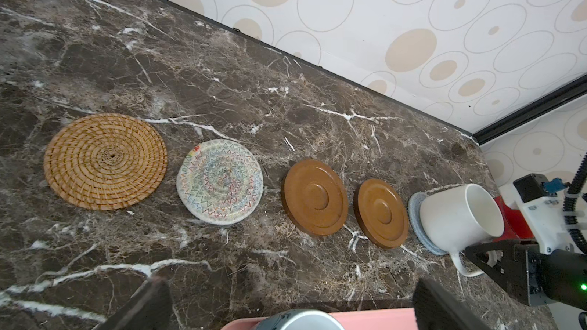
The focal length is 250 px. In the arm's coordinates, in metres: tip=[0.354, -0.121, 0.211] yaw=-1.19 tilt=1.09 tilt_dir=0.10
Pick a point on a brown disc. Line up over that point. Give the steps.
Brown disc: at (314, 195)
Spot straight below the gripper: (196, 313)
Offset right in the picture ≈ 0.139 m
Offset up in the picture ≈ 0.141 m
Picture right, in the arm's axes = (cos(yaw), sin(yaw)) = (cos(-1.19), sin(-1.19)) = (0.372, -0.928)
Picture up, in the arm's axes = (-sin(yaw), cos(yaw)) = (0.928, 0.372)
Move = offset right · picture right + offset up · picture up = 0.139 · (0.372, -0.928) + 0.141 · (0.928, 0.372) = (0.183, -0.077) m
Target = tip + move = (0.354, -0.121) + (0.183, -0.077) = (0.537, -0.198) m
Length of the move = √(0.183² + (-0.077)²) = 0.199 m
Lined up already (within 0.02 m)? 0.199 ≥ 0.02, so no
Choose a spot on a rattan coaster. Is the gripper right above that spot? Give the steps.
Rattan coaster: at (106, 153)
Spot straight below the gripper: (196, 313)
Offset right in the picture ≈ -0.120 m
Offset up in the picture ≈ 0.137 m
Picture right, in the arm's axes = (cos(yaw), sin(yaw)) = (cos(-1.19), sin(-1.19)) = (0.372, -0.928)
Picture up, in the arm's axes = (-sin(yaw), cos(yaw)) = (0.928, 0.372)
Move = offset right · picture right + offset up · picture up = -0.120 · (0.372, -0.928) + 0.137 · (0.928, 0.372) = (0.082, 0.162) m
Target = tip + move = (0.354, -0.121) + (0.082, 0.162) = (0.436, 0.041) m
Length of the move = √(0.082² + 0.162²) = 0.182 m
Lined up (within 0.02 m)? 0.182 ≥ 0.02, so no
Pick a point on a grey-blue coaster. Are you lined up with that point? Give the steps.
Grey-blue coaster: at (414, 202)
Spot straight below the gripper: (196, 313)
Offset right in the picture ≈ 0.361 m
Offset up in the picture ≈ 0.167 m
Picture right, in the arm's axes = (cos(yaw), sin(yaw)) = (cos(-1.19), sin(-1.19)) = (0.372, -0.928)
Picture up, in the arm's axes = (-sin(yaw), cos(yaw)) = (0.928, 0.372)
Move = offset right · picture right + offset up · picture up = 0.361 · (0.372, -0.928) + 0.167 · (0.928, 0.372) = (0.289, -0.273) m
Target = tip + move = (0.354, -0.121) + (0.289, -0.273) = (0.643, -0.394) m
Length of the move = √(0.289² + (-0.273)²) = 0.398 m
Lined up (within 0.02 m)? 0.398 ≥ 0.02, so no
